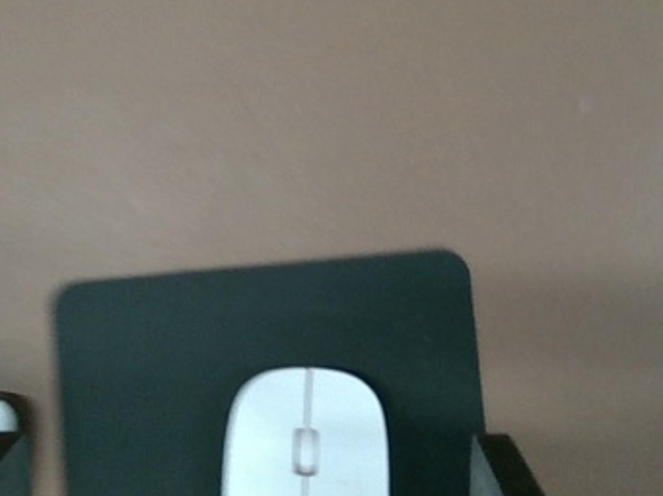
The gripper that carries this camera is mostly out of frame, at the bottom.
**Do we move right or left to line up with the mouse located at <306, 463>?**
right

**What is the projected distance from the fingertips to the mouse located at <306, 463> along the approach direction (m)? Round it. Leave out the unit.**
0.09

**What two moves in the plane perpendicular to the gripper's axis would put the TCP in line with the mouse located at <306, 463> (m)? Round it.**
0.01 right and 0.04 down

